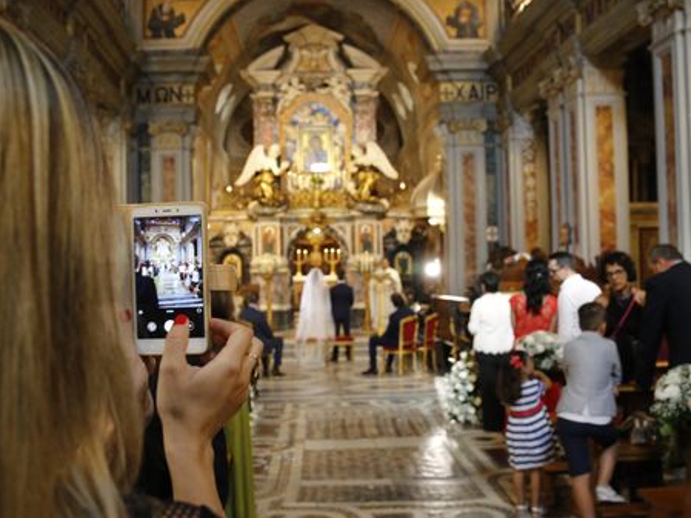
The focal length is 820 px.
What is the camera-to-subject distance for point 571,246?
1371 centimetres

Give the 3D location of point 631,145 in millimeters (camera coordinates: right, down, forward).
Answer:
(6407, -2549, 18789)

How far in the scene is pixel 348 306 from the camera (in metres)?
15.9

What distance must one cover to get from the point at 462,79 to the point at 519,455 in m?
14.8

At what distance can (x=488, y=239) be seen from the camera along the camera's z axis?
1865cm

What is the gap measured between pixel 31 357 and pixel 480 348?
7.21m

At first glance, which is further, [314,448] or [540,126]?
[540,126]

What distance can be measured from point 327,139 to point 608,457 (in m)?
24.4

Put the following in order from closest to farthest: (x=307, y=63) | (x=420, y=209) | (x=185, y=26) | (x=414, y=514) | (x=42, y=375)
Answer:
(x=42, y=375)
(x=414, y=514)
(x=185, y=26)
(x=420, y=209)
(x=307, y=63)

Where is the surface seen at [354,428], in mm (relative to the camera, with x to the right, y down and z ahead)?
(103, 1917, 9300)

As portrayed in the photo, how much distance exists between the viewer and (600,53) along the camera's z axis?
13.0 meters

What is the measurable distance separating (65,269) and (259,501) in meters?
5.84

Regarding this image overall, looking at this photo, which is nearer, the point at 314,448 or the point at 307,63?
the point at 314,448

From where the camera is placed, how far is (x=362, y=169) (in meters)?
28.6

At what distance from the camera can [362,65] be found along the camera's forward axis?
28.3 meters

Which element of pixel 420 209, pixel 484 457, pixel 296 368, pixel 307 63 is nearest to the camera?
pixel 484 457

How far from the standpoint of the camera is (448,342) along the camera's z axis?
14.0 meters

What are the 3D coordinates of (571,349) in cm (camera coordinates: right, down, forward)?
(136, 55, 500)

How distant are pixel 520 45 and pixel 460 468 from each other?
11.5 metres

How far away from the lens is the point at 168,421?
3.97ft

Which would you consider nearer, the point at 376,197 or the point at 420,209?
the point at 420,209

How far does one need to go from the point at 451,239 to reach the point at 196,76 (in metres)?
7.01

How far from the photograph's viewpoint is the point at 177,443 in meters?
1.20
